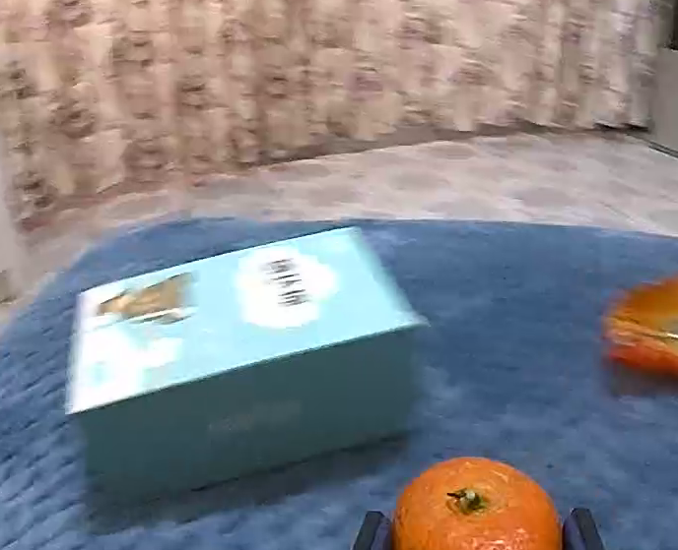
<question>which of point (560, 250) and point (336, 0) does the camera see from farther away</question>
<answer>point (336, 0)</answer>
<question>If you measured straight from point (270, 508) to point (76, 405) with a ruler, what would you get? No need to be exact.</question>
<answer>0.07 meters</answer>
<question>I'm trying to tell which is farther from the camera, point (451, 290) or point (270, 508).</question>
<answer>point (451, 290)</answer>
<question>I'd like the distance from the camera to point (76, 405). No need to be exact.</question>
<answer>0.16 meters</answer>
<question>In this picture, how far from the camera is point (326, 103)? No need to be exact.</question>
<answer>2.32 meters</answer>
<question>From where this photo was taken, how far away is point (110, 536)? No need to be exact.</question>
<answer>0.17 meters</answer>
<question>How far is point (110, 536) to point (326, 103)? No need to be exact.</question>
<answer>2.28 meters</answer>
